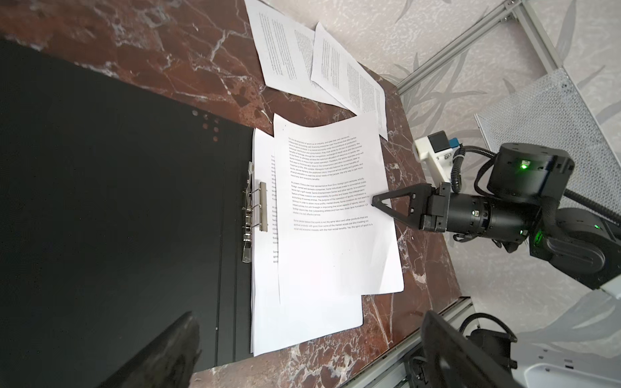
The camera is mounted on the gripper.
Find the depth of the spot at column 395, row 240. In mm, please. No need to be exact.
387
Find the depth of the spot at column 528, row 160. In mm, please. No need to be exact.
274
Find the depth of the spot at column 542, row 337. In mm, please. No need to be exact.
582
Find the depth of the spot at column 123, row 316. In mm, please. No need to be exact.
213
